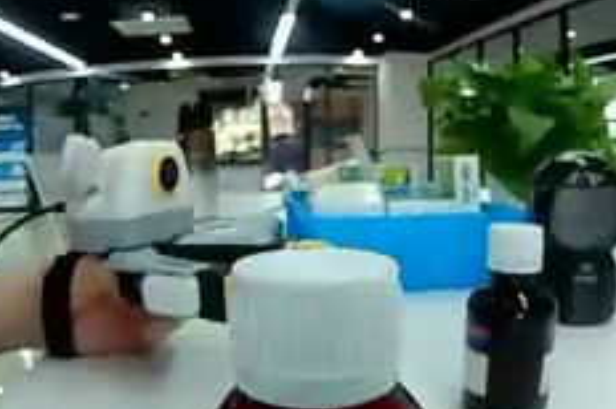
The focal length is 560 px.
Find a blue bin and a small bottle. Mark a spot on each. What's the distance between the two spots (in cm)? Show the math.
Blue bin: at (436, 248), depth ≈ 53.4 cm
Small bottle: at (513, 309), depth ≈ 26.6 cm
Gap in the image plane ≈ 4.1 cm
Depth gap = 53.4 - 26.6 = 26.8 cm
Total distance = √(gap in the image plane² + depth gap²) = √(4.1² + 26.8²) = 27.1 cm
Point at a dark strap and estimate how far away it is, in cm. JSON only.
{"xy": [59, 282], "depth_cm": 33.5}
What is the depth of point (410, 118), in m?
5.62
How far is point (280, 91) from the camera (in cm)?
548.9
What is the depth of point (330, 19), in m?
5.42
